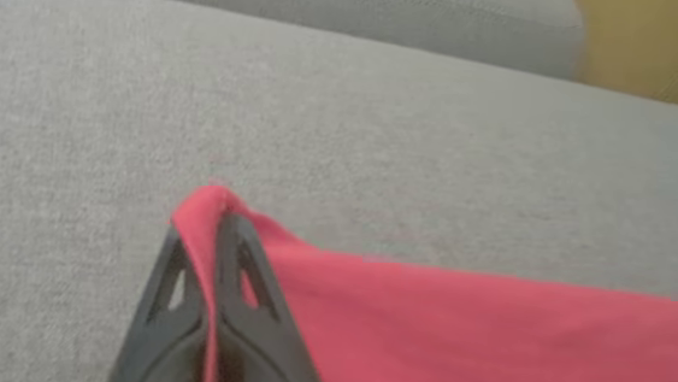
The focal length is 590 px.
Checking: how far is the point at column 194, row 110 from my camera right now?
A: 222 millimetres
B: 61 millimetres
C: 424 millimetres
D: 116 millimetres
A: 222 millimetres
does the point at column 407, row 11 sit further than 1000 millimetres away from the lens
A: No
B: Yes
A: No
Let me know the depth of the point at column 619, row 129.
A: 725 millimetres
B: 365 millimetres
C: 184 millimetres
B: 365 millimetres
